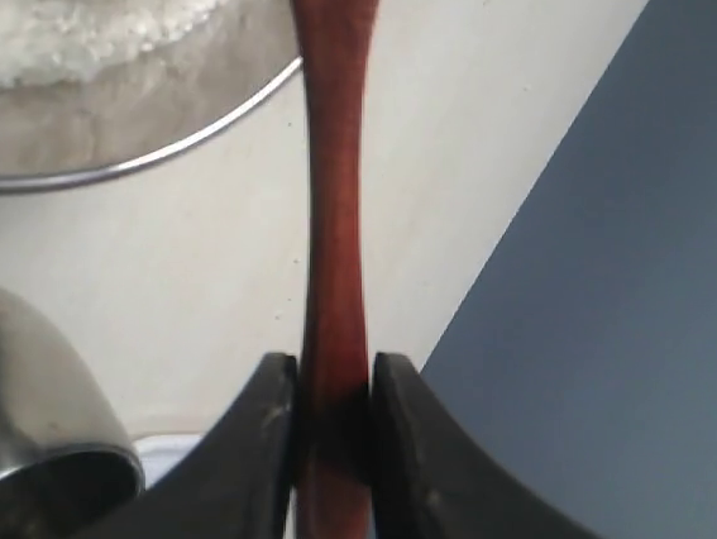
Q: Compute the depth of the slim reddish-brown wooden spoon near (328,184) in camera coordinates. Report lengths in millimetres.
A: The depth is 96 mm.
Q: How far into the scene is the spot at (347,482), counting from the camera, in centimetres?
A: Estimated at 11.0 cm.
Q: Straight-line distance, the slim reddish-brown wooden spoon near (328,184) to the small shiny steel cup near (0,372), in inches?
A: Around 3.5 in.
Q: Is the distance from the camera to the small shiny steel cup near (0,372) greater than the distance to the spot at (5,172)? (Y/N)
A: Y.
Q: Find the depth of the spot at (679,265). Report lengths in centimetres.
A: Around 48.0 cm.
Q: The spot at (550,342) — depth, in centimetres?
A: It's 53.3 cm away.
